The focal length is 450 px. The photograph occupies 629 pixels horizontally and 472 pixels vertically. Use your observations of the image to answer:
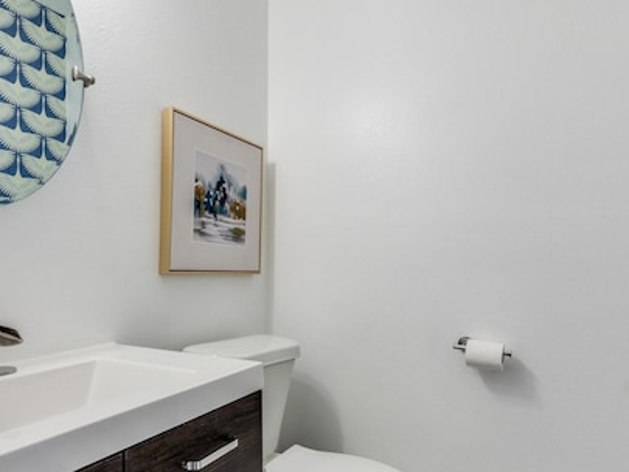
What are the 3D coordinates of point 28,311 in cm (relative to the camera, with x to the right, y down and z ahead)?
(-60, 16, 92)

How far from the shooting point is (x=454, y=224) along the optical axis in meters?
1.54

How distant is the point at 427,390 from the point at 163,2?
1.49 meters

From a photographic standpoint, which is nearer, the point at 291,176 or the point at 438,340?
the point at 438,340

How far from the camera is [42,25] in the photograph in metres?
1.01

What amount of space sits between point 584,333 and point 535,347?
0.14 metres

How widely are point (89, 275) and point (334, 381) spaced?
3.25 feet

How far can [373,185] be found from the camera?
168 cm

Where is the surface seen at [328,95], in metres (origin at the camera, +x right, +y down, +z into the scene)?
(0.05, -0.54, 1.78)

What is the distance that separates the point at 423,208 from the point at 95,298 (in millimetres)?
1080

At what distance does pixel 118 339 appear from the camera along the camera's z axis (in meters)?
1.13

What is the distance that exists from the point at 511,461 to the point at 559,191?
0.87 metres

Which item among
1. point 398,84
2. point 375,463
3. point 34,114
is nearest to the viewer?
point 34,114

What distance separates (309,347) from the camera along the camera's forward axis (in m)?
1.74

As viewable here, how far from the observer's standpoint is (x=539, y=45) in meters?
1.47

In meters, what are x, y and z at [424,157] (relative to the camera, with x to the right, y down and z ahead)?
(0.39, -0.27, 1.60)

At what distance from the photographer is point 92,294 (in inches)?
42.0

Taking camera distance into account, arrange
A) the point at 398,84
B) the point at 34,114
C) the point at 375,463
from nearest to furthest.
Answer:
1. the point at 34,114
2. the point at 375,463
3. the point at 398,84

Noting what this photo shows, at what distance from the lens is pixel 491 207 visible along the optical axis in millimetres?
1493

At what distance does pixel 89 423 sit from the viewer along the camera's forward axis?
0.55 meters

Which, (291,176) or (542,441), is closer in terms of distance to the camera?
(542,441)

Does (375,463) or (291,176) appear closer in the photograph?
(375,463)

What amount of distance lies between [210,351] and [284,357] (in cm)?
25
